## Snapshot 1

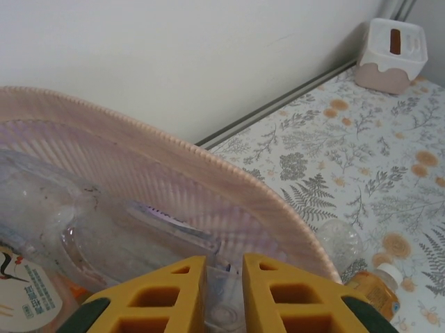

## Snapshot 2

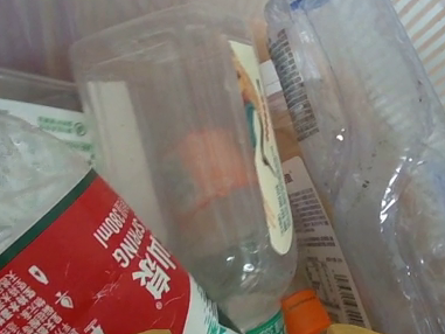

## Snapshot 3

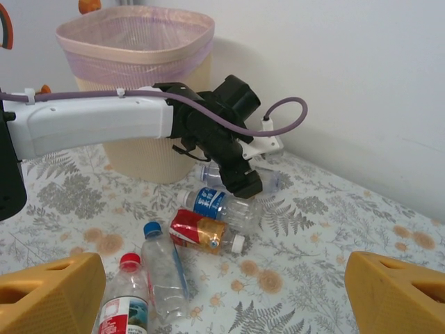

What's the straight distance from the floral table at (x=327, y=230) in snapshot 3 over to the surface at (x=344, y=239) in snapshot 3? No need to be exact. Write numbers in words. Three centimetres
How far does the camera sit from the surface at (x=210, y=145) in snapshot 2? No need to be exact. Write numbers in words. Sixteen centimetres
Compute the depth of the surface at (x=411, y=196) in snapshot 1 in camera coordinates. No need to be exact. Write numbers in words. Forty-seven centimetres
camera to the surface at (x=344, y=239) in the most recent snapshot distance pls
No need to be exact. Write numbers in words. Fifty-three centimetres
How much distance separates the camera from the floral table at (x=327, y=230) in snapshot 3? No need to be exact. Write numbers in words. Fifty-four centimetres
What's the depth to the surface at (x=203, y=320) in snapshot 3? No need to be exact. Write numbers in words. Forty-one centimetres
